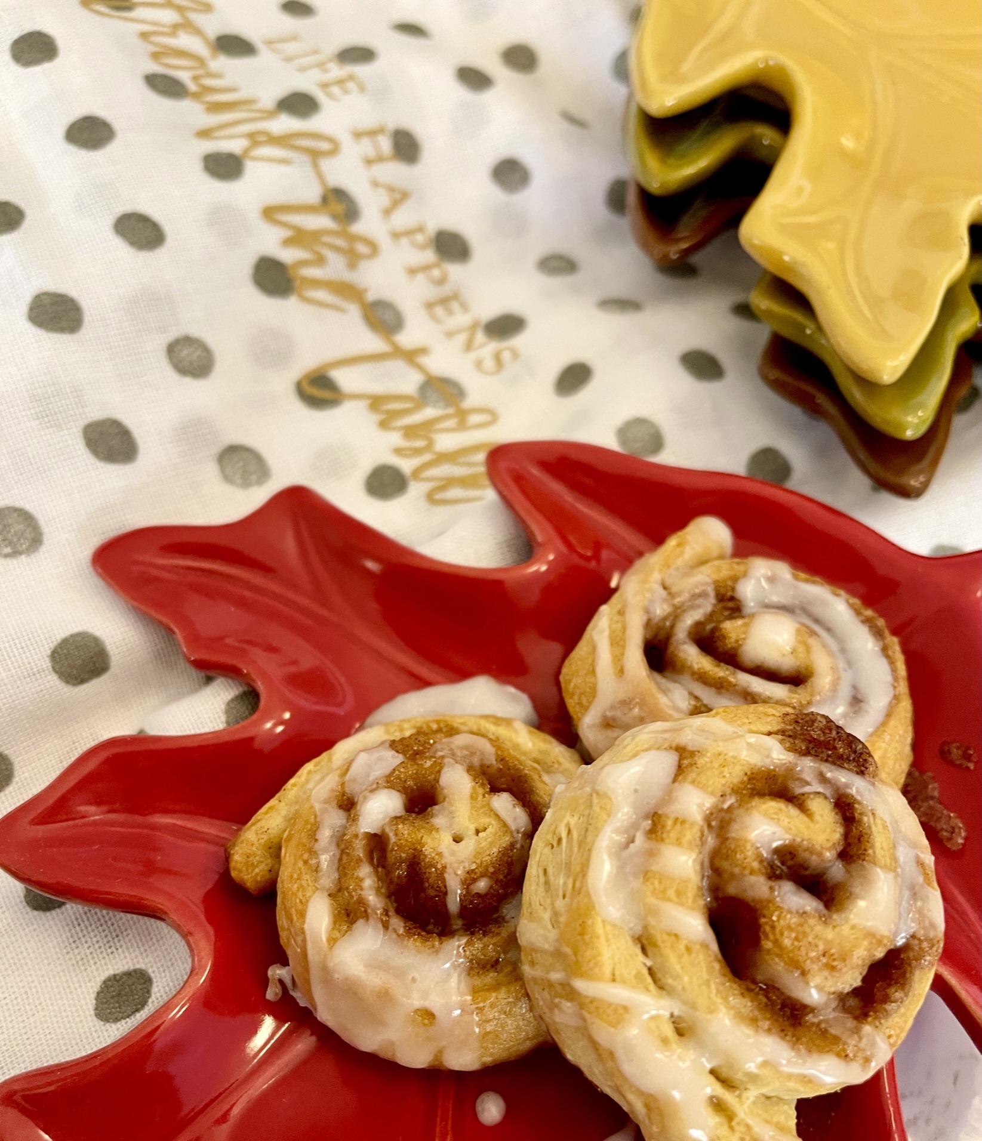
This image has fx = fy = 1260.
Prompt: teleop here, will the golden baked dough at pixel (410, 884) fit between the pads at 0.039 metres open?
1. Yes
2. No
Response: 2

